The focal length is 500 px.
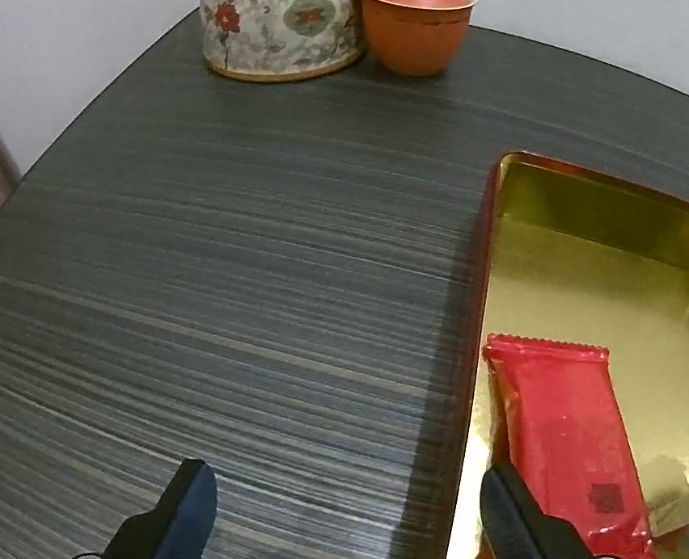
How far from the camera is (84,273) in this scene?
250mm

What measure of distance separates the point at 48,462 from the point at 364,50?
366mm

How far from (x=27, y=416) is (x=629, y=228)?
0.330 metres

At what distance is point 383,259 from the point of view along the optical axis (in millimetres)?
255

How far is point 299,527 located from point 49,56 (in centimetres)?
72.3

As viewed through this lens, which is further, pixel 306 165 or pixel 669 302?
pixel 306 165

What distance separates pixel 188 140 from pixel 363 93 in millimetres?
131

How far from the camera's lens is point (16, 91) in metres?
0.647

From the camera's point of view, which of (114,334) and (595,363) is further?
(114,334)

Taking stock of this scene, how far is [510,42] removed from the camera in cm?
42.1

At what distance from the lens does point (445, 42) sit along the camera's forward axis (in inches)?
13.14

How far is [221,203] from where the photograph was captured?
28.0cm

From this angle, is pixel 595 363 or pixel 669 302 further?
pixel 669 302

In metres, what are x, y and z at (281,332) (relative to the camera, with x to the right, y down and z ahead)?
(-0.029, 0.024, 0.228)

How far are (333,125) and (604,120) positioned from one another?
219mm

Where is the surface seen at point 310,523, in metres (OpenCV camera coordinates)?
(-0.013, 0.094, 0.176)

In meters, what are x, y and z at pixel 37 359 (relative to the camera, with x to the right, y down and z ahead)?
(-0.157, 0.037, 0.217)

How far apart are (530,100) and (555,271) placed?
0.180 meters

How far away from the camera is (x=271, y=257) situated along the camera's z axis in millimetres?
255

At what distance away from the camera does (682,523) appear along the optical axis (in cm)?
12.8

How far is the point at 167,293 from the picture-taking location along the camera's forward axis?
9.51 inches

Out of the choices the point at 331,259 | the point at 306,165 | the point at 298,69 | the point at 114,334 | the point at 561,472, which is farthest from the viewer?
the point at 298,69

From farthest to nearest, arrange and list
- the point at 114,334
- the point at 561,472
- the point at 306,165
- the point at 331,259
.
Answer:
1. the point at 306,165
2. the point at 331,259
3. the point at 114,334
4. the point at 561,472
